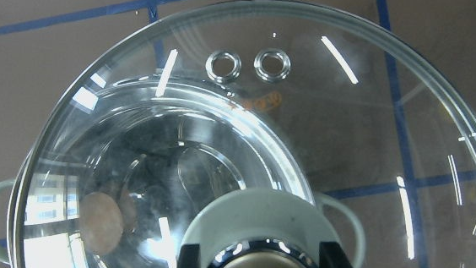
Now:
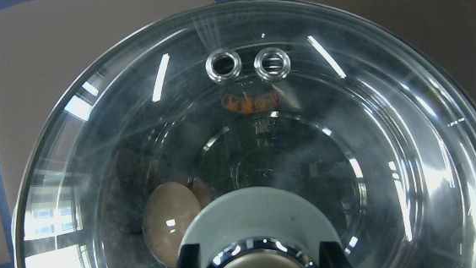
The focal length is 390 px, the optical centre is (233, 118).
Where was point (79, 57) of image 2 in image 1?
[43, 83]
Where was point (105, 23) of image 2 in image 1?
[65, 58]
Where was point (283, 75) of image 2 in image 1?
moved
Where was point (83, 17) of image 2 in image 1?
[49, 51]
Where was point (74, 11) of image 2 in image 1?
[42, 46]
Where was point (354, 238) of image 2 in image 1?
hidden
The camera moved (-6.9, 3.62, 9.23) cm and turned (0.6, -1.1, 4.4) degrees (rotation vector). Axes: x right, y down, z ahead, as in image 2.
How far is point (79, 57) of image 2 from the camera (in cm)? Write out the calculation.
In image 1: (43, 83)
Lens distortion: small
With the camera's turn undone = (43, 83) rotated by (-0.6, 1.1, -4.4) degrees = (50, 102)
Shift in y = 102 - 57 = 45 px
Pixels from centre = 102 - 118 = -16 px
Depth = (focal length × move down - pixels from centre × move ahead) / shift = (390 × 3.62 - (-16) × 9.23) / 45 = (1411.8 - (-147.68)) / 45 = 1559.48 / 45 = 34.7 cm
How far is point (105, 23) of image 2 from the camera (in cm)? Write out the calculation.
In image 1: (65, 58)
Lens distortion: small
With the camera's turn undone = (65, 58) rotated by (-0.6, 1.1, -4.4) degrees = (70, 75)
Shift in y = 75 - 23 = 52 px
Pixels from centre = 75 - 118 = -43 px
Depth = (focal length × move down - pixels from centre × move ahead) / shift = (390 × 3.62 - (-43) × 9.23) / 52 = (1411.8 - (-396.89)) / 52 = 1808.69 / 52 = 34.8 cm
